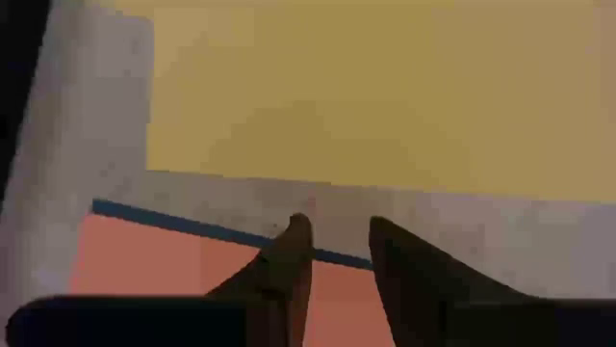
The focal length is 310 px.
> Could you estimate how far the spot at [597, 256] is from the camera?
5.5 inches
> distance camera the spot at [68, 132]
5.1 inches
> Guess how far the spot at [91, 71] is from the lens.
5.1 inches
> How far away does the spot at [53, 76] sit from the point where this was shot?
5.1 inches
